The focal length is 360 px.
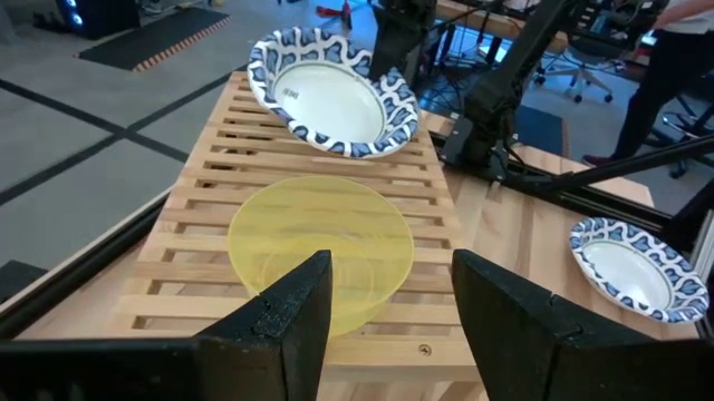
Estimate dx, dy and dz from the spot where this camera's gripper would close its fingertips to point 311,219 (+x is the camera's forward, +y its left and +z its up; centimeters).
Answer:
(16.1, 4.7, 0.7)

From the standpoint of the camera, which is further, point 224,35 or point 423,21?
point 224,35

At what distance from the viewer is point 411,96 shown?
0.418m

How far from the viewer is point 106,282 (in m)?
0.396

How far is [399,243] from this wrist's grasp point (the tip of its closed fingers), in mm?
138

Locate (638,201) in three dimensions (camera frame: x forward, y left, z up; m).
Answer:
(0.737, -0.574, 0.005)

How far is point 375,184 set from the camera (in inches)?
14.28

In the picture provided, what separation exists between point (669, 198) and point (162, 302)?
2972 mm

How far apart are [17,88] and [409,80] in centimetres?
221.4

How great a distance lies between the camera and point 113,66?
2371 millimetres

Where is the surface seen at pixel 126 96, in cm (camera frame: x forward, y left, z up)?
(212.8, 139.2, 64.0)

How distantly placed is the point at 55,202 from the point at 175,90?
1063 mm

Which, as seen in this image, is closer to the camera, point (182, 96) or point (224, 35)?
point (182, 96)

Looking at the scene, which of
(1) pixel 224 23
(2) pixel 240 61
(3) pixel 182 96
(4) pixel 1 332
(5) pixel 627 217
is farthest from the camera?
(1) pixel 224 23

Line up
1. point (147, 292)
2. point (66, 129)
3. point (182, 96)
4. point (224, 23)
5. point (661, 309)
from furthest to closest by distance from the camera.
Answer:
point (224, 23), point (182, 96), point (66, 129), point (661, 309), point (147, 292)

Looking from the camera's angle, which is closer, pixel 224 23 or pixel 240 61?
pixel 240 61

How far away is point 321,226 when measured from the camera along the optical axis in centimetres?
27.3

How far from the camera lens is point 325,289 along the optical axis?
0.291 feet

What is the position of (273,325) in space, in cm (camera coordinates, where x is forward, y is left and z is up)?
(6.2, 1.5, -2.1)

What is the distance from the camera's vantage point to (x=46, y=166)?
1.614 m

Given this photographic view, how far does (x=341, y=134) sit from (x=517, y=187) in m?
0.416

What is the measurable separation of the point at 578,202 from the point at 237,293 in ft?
2.161

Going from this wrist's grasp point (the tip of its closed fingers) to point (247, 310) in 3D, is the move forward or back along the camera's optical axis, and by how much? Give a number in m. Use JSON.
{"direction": "back", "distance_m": 0.042}

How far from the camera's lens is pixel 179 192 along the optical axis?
0.306 meters

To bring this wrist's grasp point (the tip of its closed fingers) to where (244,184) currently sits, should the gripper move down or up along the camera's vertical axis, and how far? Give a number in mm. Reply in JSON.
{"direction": "up", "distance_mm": 37}

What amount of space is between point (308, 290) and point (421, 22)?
382 millimetres

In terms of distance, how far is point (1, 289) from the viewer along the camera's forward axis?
62.6cm
